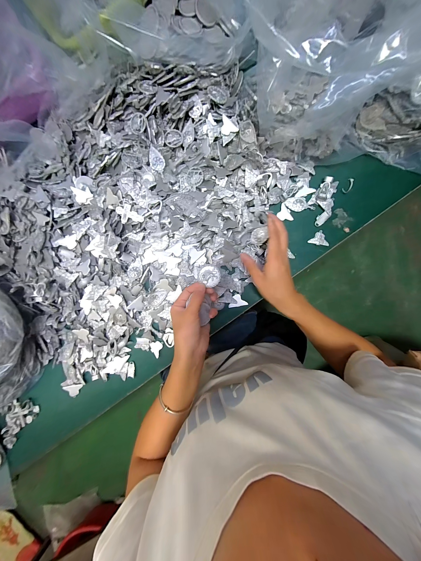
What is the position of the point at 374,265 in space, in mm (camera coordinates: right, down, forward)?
(886, -79, 1014)

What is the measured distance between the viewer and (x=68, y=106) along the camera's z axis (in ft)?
1.167

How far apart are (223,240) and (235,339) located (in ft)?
0.829

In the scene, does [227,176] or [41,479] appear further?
[41,479]

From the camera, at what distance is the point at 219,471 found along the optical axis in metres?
0.187

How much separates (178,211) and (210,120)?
16.4cm

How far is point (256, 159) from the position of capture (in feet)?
1.072

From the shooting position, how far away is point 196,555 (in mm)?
147

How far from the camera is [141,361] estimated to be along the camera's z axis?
37.8 cm

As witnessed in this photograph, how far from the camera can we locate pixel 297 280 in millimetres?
1031

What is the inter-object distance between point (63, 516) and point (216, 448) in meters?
1.693

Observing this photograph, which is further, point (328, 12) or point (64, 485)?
point (64, 485)

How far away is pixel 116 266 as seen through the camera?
0.355 meters

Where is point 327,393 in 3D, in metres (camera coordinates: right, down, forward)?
(0.127, 0.122, 0.203)

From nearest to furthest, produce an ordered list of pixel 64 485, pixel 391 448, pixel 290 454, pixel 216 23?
pixel 391 448, pixel 290 454, pixel 216 23, pixel 64 485

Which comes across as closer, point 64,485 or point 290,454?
point 290,454

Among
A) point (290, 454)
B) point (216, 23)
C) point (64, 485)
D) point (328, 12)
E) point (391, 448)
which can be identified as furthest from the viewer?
point (64, 485)

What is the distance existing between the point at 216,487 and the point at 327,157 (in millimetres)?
492

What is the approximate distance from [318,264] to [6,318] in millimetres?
1144

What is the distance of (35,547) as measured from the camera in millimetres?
1083

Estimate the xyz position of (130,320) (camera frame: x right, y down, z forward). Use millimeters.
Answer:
(-156, 77, 364)

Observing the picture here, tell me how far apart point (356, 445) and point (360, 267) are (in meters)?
1.115

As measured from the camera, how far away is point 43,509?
1.073 meters
